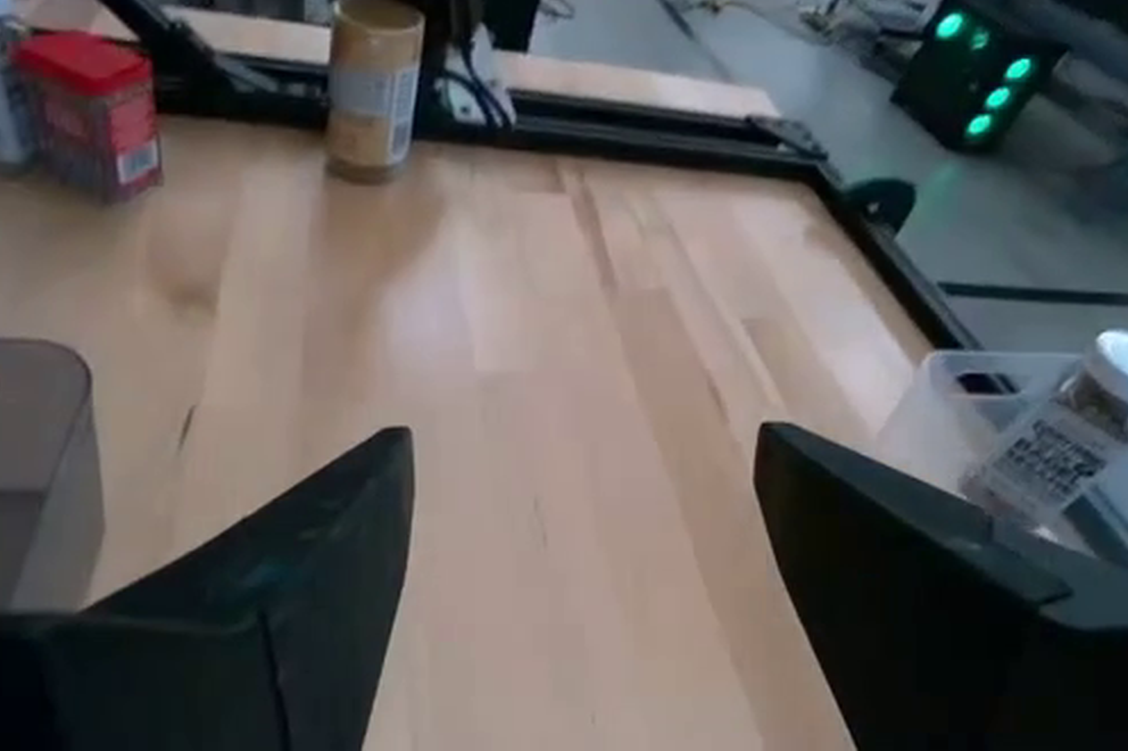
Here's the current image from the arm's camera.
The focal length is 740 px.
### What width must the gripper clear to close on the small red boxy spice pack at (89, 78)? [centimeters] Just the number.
6.9

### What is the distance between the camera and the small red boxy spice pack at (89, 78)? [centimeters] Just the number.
40.4

